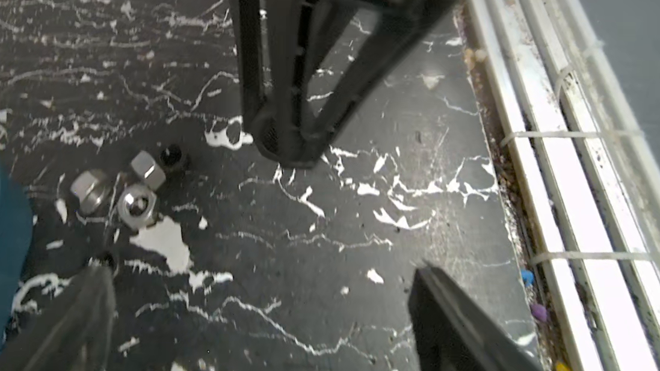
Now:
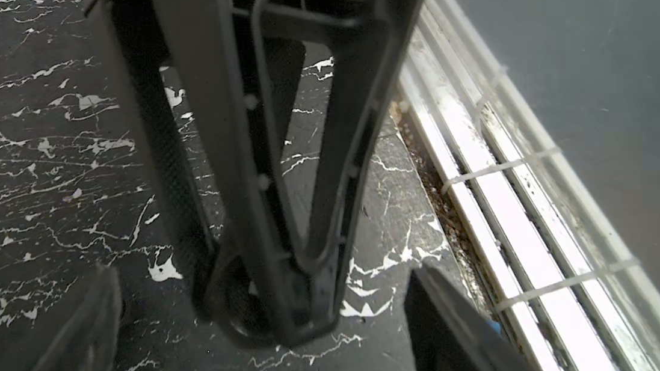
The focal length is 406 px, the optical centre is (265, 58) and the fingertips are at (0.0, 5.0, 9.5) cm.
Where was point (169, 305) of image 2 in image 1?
[218, 167]
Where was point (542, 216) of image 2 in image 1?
[605, 189]
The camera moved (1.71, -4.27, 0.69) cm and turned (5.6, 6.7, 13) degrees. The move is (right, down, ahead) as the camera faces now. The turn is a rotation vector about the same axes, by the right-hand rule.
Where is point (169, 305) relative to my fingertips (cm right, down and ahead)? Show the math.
Same point in image 1: (218, 167)
Lens distortion: small, but non-square pixels can throw off triangulation
Depth ≈ 26.0 cm
Right of the camera ≈ -6.1 cm
Down from the camera ≈ 14.9 cm
Offset = (right, down, depth) - fingertips = (-6.1, 14.9, 26.0) - (0.0, 5.0, 9.5) = (-6.1, 9.9, 16.5) cm
If I closed now, would that point be between the fingertips? no
